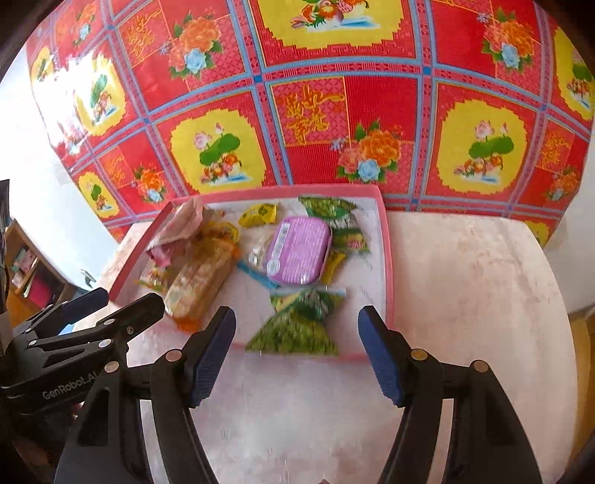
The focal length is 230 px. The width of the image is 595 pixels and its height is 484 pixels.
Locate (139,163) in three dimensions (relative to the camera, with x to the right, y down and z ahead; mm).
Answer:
(-217, -118, 242)

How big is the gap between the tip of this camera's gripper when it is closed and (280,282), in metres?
0.05

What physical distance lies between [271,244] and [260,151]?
104 mm

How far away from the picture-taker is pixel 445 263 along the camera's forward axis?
18.3 cm

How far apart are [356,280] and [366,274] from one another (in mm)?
11

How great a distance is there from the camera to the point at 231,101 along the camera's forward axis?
17.9 cm

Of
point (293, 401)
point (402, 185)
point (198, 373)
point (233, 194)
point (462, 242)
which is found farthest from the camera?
point (233, 194)

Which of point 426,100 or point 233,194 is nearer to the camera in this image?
point 426,100

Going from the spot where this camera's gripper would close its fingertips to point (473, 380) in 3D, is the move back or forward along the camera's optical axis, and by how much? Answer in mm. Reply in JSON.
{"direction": "back", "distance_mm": 78}

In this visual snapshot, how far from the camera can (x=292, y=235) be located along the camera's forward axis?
18.5 centimetres

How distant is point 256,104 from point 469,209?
0.27 m

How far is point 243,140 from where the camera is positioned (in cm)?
21.2

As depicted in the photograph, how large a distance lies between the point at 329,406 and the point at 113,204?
0.44 metres

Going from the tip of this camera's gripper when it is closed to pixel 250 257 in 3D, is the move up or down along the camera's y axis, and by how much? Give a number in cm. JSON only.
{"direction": "up", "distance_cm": 2.9}

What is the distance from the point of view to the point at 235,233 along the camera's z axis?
233mm

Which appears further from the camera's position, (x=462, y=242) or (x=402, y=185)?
(x=402, y=185)

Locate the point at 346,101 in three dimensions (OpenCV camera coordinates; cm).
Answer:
(4.2, -12.9, 16.7)

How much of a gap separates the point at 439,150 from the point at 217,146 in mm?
232

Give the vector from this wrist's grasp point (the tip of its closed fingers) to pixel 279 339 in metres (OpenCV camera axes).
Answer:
(-0.013, 0.019, 0.003)

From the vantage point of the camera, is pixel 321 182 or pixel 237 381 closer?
pixel 237 381

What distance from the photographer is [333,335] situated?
163 millimetres

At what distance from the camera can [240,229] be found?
260 millimetres

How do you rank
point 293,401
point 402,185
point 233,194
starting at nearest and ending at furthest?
point 293,401 < point 402,185 < point 233,194

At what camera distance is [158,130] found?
0.672 ft

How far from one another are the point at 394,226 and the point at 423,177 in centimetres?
6.2

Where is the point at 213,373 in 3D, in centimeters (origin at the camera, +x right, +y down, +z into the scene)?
(-3.3, 4.8, 7.6)

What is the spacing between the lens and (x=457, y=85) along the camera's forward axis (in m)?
0.12
